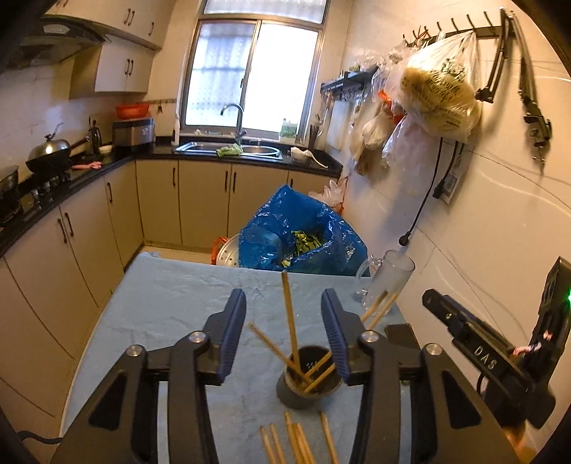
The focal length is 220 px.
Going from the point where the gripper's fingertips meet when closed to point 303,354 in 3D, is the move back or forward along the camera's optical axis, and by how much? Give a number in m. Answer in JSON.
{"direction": "forward", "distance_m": 0.148}

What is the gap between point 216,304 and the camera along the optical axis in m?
0.437

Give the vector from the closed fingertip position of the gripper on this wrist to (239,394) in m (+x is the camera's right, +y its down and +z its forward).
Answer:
(-0.071, 0.217, 0.153)

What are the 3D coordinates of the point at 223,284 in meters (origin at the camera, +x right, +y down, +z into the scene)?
(-0.141, 0.108, 0.491)

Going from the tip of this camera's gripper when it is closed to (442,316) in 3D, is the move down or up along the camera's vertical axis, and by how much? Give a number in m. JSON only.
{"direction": "down", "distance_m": 0.033}

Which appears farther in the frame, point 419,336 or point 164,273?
point 419,336

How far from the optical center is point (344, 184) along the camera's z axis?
1285 mm

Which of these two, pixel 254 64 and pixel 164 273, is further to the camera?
pixel 254 64

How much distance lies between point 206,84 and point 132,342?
2.047 metres

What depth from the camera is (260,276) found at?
0.538 meters

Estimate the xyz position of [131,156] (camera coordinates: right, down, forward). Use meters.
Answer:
(-1.022, -0.548, 1.132)

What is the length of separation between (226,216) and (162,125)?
1082 mm

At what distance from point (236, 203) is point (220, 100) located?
1049mm

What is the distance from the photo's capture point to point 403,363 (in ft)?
0.210

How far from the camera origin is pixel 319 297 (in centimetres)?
51.4

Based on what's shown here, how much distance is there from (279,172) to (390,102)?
0.867 m

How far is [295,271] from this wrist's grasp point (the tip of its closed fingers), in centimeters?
51.0

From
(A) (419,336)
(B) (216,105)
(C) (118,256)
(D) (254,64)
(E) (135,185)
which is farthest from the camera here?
(B) (216,105)

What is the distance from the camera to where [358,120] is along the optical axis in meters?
1.006

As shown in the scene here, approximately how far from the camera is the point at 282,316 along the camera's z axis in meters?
0.446

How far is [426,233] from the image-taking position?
58.4cm

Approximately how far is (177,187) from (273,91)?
3.802 feet

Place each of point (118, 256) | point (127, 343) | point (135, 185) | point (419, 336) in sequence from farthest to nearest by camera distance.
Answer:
point (135, 185) → point (118, 256) → point (419, 336) → point (127, 343)

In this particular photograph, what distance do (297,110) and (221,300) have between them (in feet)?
5.924

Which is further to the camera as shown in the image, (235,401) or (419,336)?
(419,336)

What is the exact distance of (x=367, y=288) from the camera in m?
0.570

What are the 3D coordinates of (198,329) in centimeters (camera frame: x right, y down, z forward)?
(-16.4, 17.5, 37.5)
